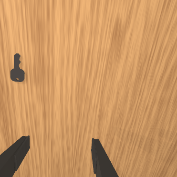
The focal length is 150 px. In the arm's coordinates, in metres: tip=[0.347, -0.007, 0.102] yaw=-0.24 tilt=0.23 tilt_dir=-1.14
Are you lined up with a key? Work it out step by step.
Key: at (16, 70)
Where the gripper would land: (59, 94)
Gap right in the image: about -0.060 m
Gap up in the image: about 0.040 m
Image right, in the arm's axes = (cos(yaw), sin(yaw)) = (cos(-0.24), sin(-0.24)) = (0.971, -0.238)
Image up, in the arm's axes = (-sin(yaw), cos(yaw)) = (0.238, 0.971)
Move = gap right * image right + gap up * image up = -0.060 * (0.971, -0.238) + 0.040 * (0.238, 0.971) = (-0.049, 0.053) m
New position = tip + move = (0.347, -0.007) + (-0.049, 0.053) = (0.298, 0.046) m
Distance to move = sqrt((-0.049)^2 + 0.053^2) = 0.072 m
Lined up (within 0.02 m)? 0.072 >= 0.02, so no
